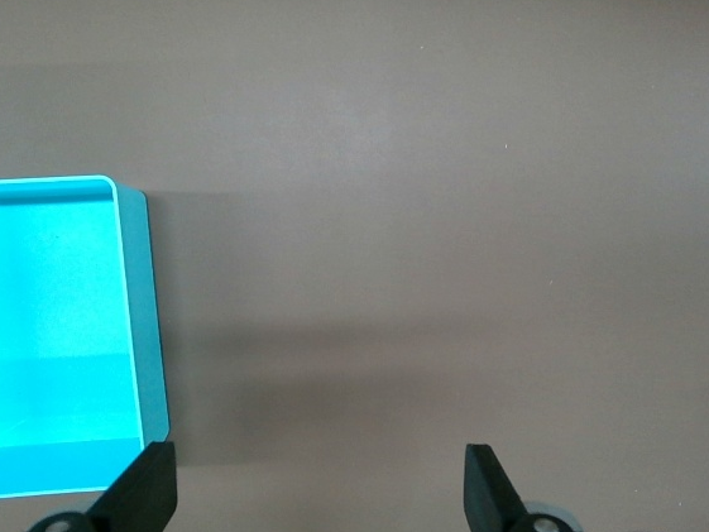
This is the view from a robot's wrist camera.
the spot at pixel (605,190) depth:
59.1 centimetres
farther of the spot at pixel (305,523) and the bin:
the spot at pixel (305,523)
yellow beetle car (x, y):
yellow beetle car not visible
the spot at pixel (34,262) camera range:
56.5 centimetres
